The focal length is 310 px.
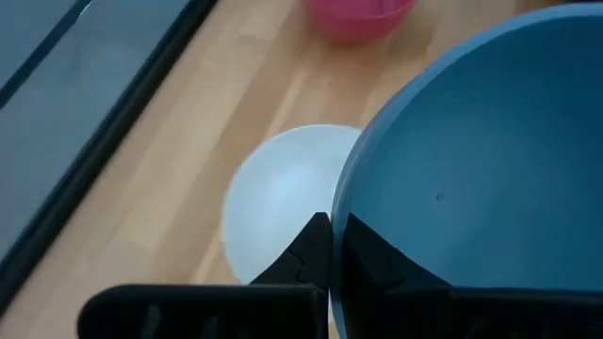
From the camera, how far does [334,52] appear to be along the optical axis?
38.4 cm

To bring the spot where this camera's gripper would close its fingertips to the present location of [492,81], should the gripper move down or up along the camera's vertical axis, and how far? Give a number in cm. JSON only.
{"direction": "up", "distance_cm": 5.3}

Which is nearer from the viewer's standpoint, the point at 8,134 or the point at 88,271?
the point at 88,271

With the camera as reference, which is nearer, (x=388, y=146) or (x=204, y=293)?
(x=204, y=293)

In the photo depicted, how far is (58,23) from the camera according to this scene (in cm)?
142.5

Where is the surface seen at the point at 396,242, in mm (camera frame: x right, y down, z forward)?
(38, 29, 126)

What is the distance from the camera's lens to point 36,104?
1.274m

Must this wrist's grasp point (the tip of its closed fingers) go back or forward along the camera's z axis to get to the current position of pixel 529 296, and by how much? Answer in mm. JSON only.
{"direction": "back", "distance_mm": 75}

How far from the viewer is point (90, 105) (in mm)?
1278

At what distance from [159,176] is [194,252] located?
0.302 ft

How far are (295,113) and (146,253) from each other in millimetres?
215

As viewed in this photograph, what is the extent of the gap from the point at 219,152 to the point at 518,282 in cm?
28.5

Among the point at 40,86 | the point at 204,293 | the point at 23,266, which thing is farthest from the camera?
the point at 40,86

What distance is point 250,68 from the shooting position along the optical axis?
37.4 cm

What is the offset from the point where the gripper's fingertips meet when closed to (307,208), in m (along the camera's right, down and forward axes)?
(-0.007, 0.013, 0.167)

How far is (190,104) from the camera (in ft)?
1.167

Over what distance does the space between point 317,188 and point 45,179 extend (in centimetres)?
134.5

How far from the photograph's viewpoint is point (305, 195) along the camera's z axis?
278mm

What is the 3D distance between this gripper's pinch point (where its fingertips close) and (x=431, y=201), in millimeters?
49

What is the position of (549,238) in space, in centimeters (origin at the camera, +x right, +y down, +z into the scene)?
(11.3, 3.0, 13.8)

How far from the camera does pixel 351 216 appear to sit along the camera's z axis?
0.324ft

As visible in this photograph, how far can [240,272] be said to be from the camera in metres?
0.232

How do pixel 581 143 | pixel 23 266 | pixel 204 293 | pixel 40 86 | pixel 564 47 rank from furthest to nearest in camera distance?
pixel 40 86
pixel 23 266
pixel 581 143
pixel 564 47
pixel 204 293

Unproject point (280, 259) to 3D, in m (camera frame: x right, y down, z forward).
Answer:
(-0.006, 0.020, 0.070)

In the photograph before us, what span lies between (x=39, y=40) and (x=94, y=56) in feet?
0.922

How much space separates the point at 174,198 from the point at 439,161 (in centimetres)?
27.2

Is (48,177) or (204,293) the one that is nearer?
(204,293)
